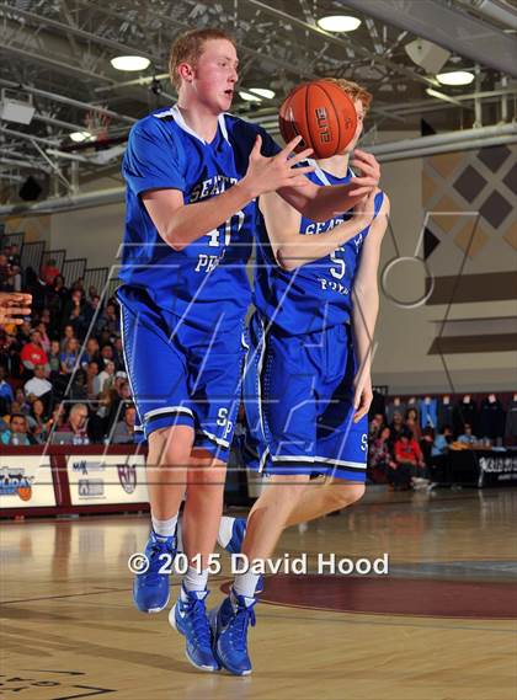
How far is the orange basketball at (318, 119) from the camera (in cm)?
402.7
